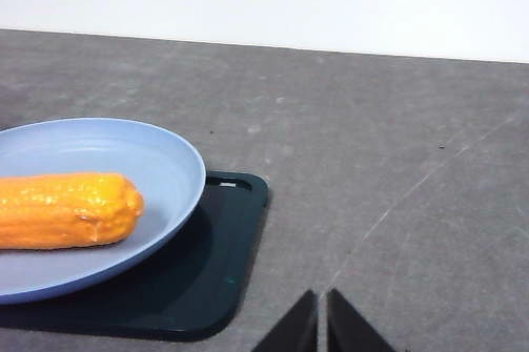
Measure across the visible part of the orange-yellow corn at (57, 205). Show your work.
True size ~ 4.4 cm
Opposite edges: (56, 175), (60, 247)
Size in the image = sqrt((60 - 56)**2 + (247 - 175)**2) = 72 px
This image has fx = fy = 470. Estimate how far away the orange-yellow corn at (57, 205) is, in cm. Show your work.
Depth = focal length * true size / size in the image = 470 * 4.4 / 72 = 28.7 cm
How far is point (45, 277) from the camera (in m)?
0.28
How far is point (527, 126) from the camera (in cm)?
52.0
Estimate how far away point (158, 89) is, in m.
0.55
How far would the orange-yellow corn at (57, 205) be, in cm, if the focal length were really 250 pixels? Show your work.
Depth = focal length * true size / size in the image = 250 * 4.4 / 72 = 15.3 cm
